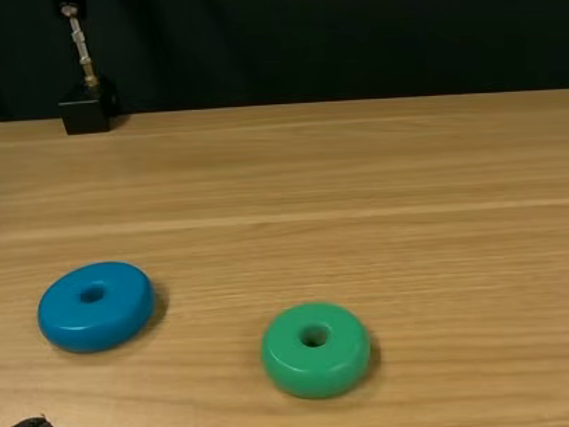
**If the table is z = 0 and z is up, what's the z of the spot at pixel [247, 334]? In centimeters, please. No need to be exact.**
0 cm.

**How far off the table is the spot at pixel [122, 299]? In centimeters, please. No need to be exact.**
2 cm.

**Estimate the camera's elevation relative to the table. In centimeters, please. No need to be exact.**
23 cm.

